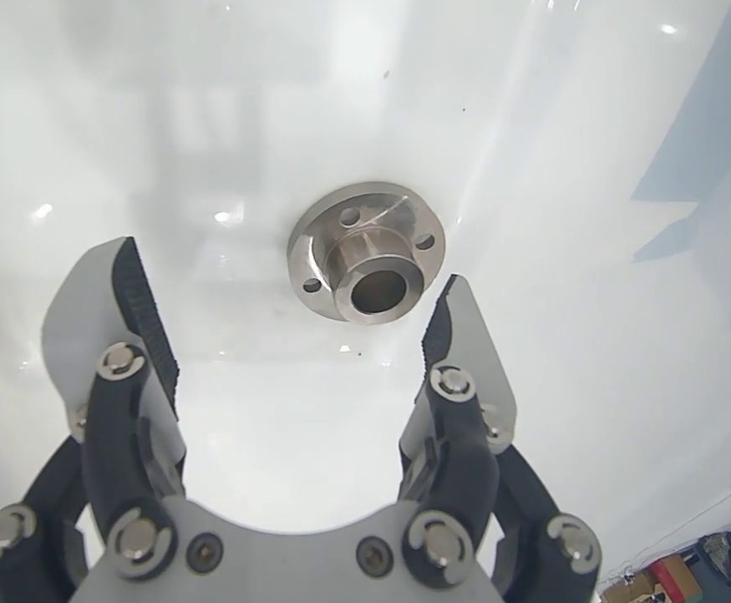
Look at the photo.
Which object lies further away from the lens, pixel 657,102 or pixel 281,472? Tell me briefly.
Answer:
Pixel 281,472 lies farther out.
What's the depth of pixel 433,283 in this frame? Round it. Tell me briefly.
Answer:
I'd estimate 0.17 m.
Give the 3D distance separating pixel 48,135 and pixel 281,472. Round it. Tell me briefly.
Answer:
Best guess: 0.21 m.
